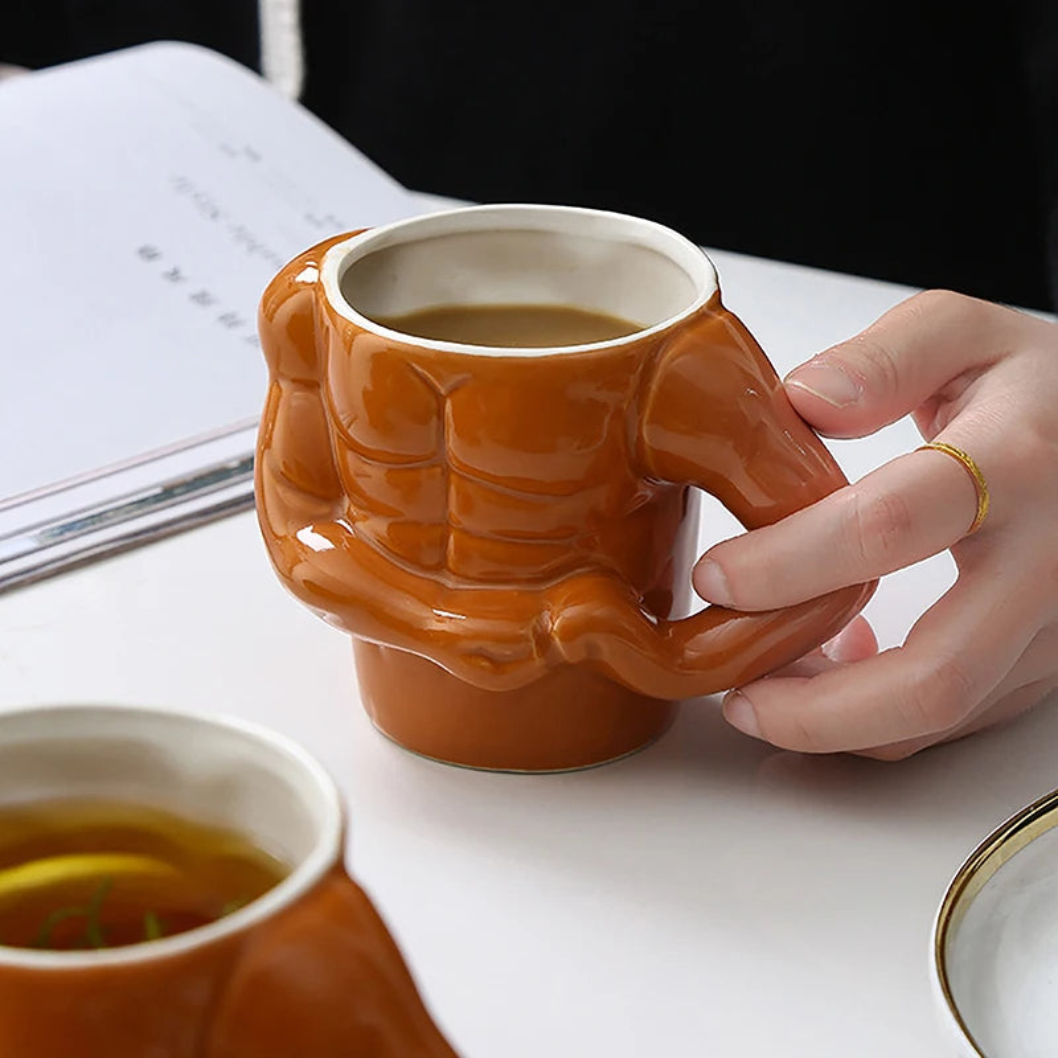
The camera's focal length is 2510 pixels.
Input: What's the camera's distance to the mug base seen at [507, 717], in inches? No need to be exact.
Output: 21
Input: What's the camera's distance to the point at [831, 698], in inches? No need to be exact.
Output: 20
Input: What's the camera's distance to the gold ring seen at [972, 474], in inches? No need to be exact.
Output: 20
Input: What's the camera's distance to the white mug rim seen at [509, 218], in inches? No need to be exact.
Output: 22
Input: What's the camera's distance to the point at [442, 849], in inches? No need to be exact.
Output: 20
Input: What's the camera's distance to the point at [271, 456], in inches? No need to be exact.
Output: 21
